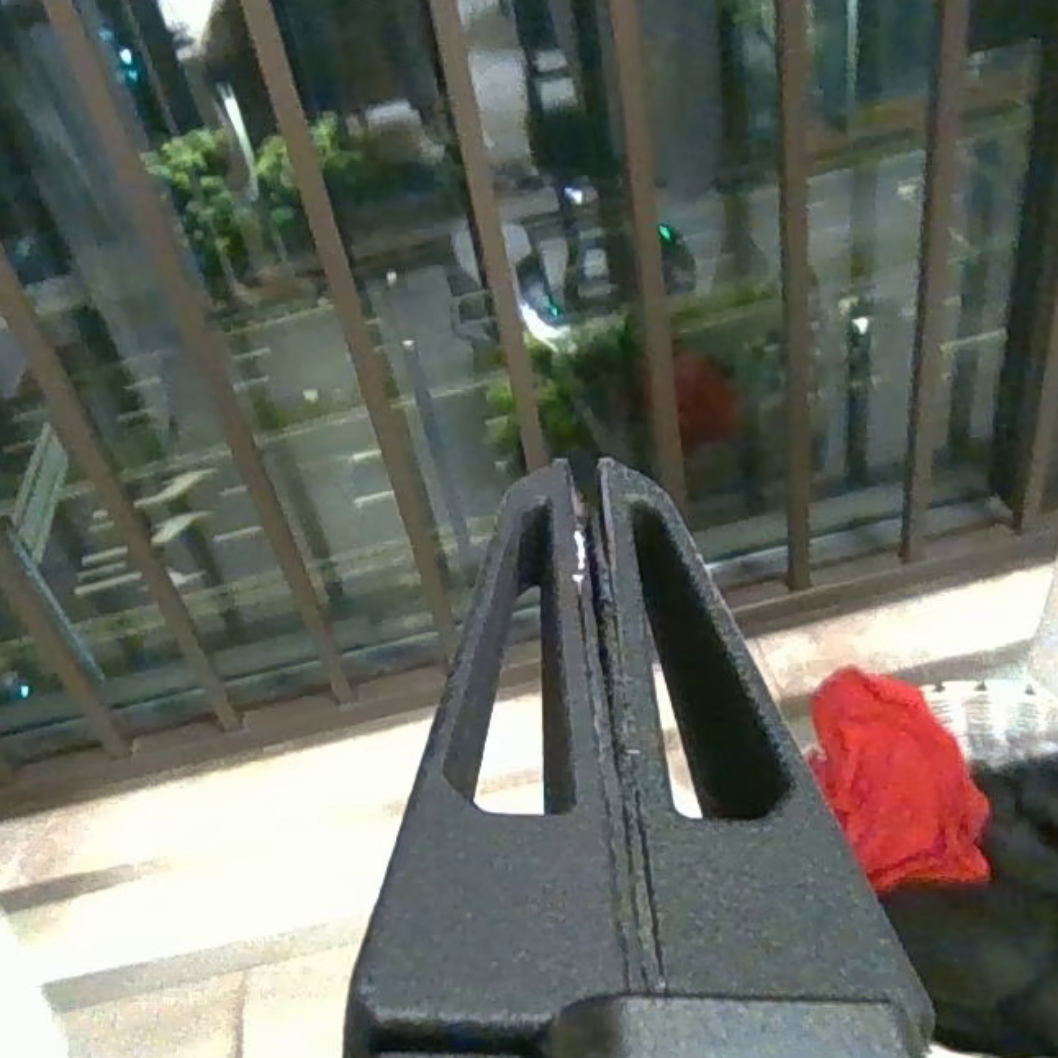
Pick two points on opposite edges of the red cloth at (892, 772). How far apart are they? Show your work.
Physical size ≈ 19.1 cm
Edges: (839, 670), (950, 884)
Apparent size = √((950 - 839)² + (884 - 670)²) = 241 px
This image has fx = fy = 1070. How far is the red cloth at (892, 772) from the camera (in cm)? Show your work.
Distance = focal length · physical size / apparent size = 1070 · 19.1 / 241 = 84.8 cm
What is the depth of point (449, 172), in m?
0.85
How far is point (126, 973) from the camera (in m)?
1.18
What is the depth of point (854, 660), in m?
1.06
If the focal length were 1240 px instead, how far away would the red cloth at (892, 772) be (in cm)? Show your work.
Distance = focal length · physical size / apparent size = 1240 · 19.1 / 241 = 98.3 cm
